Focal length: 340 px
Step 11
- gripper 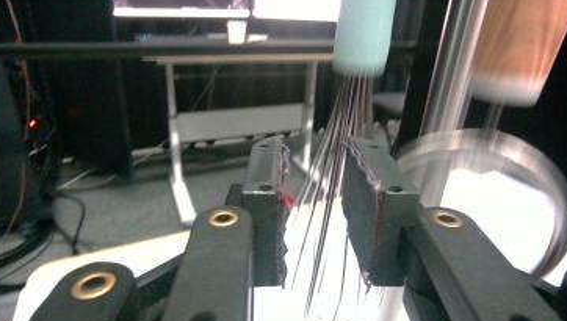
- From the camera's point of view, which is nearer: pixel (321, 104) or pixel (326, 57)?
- Going with pixel (326, 57).
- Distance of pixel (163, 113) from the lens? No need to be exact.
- 7 ft.
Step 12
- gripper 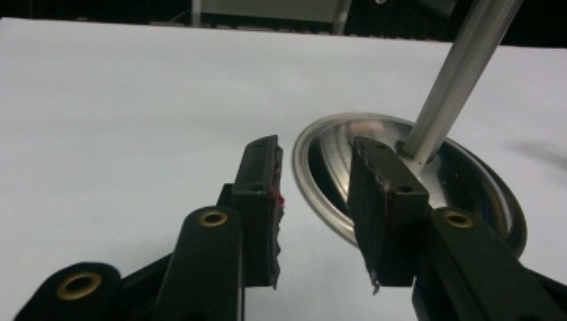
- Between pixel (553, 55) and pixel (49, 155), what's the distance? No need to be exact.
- Best guess: 2 ft.
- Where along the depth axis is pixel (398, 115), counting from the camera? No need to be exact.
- Somewhere near 1 ft.
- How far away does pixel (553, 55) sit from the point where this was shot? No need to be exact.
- About 2 ft.
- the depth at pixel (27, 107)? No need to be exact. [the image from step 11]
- Somewhere near 5 ft.
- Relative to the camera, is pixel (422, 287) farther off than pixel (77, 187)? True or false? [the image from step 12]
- false
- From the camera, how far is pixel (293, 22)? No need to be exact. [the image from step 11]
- It's about 6 ft away.
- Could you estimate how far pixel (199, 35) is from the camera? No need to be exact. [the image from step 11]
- Close to 5 ft.
